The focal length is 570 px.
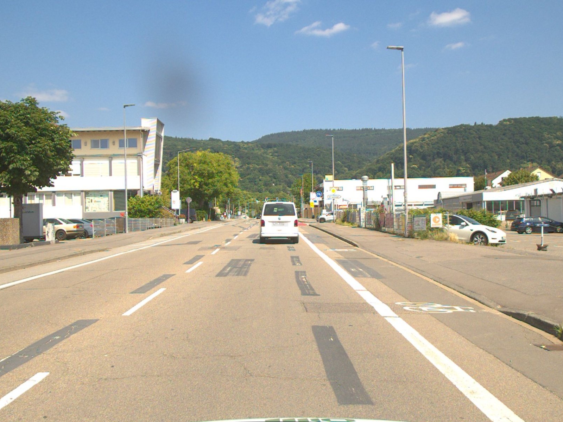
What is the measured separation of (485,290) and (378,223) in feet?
86.0

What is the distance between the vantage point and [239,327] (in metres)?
7.55

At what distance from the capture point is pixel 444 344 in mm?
6720

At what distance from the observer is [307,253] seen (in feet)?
66.9

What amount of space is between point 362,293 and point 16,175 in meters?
20.0

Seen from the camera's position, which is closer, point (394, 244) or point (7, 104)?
point (394, 244)

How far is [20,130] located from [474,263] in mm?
20198

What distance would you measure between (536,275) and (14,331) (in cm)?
1013

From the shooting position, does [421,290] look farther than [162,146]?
No

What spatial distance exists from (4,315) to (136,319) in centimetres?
238

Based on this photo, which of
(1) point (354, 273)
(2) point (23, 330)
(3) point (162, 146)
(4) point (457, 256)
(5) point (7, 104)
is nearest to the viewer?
(2) point (23, 330)

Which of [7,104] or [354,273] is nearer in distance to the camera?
[354,273]

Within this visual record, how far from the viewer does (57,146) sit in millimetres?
27145

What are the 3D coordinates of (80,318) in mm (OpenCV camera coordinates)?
(-2928, 1493, 8286)

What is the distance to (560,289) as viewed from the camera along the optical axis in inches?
405

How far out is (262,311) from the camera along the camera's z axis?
8772 mm

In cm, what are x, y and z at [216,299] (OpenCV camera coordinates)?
(-114, 148, 1001)

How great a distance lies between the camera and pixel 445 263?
15.9 metres

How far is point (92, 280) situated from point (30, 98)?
55.4 feet

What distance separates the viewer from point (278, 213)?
88.0 ft

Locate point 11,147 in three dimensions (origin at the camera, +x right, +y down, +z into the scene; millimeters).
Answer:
(-11856, -2660, 24939)

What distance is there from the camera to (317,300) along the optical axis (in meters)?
10.1

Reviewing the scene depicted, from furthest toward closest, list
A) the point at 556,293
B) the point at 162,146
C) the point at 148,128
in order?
1. the point at 162,146
2. the point at 148,128
3. the point at 556,293
